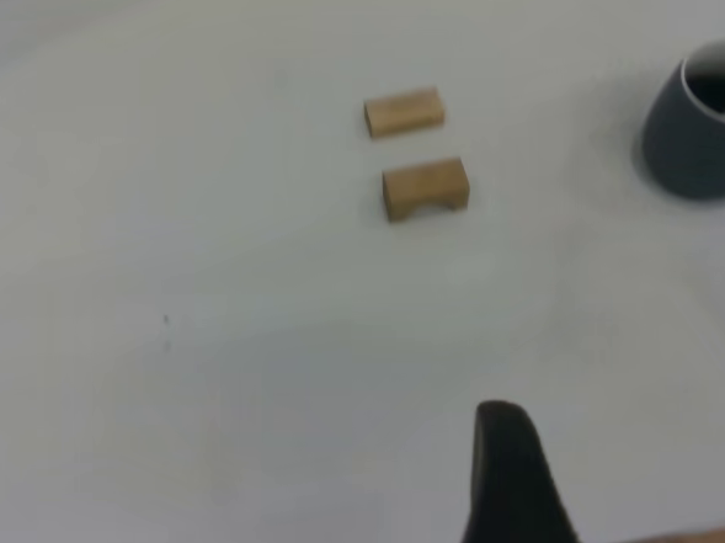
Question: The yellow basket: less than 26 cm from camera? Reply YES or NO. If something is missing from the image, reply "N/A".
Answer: N/A

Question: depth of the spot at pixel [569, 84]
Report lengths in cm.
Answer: 63.6 cm.

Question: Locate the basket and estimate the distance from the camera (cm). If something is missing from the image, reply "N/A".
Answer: N/A

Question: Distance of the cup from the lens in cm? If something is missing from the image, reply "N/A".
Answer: 52.8 cm.

